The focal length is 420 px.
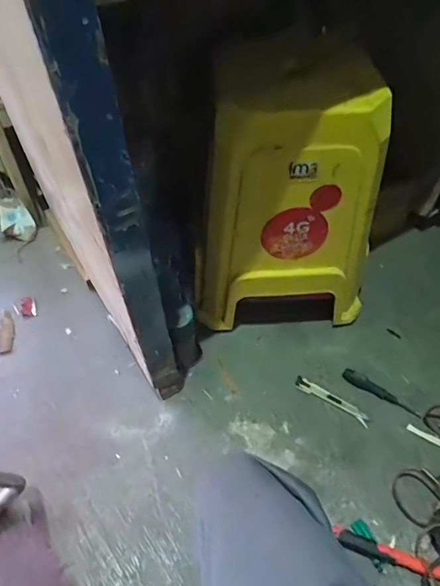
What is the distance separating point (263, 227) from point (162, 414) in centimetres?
40.6

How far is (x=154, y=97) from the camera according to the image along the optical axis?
2.442ft

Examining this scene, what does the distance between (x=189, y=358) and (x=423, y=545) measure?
0.517 meters

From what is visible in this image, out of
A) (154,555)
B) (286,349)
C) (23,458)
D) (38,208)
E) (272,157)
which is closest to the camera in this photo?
(272,157)

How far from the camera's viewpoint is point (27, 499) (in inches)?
28.46

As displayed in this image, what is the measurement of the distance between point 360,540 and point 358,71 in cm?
75.2

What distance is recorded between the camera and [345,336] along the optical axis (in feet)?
3.091

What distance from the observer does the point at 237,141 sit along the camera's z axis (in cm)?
62.0

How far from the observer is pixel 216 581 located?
0.498 metres

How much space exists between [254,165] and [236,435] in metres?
0.493

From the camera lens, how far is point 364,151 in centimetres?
63.5

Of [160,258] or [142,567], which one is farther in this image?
[160,258]

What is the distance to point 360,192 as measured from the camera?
2.243 feet

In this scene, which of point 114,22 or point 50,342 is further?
point 50,342

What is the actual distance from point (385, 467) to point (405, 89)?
2.809ft

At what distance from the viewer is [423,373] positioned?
2.969 feet

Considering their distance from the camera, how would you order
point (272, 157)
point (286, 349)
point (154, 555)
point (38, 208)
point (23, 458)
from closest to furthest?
point (272, 157) → point (154, 555) → point (23, 458) → point (286, 349) → point (38, 208)

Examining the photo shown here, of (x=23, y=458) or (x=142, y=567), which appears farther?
(x=23, y=458)

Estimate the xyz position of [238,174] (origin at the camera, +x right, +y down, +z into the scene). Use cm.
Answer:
(2.8, -18.2, 65.1)

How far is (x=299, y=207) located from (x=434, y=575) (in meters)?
0.613

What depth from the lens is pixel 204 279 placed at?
33.43 inches

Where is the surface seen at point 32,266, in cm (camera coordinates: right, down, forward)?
(-45.4, -6.3, 102.7)

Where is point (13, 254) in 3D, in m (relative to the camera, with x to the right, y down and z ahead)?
(-0.516, -0.095, 1.058)
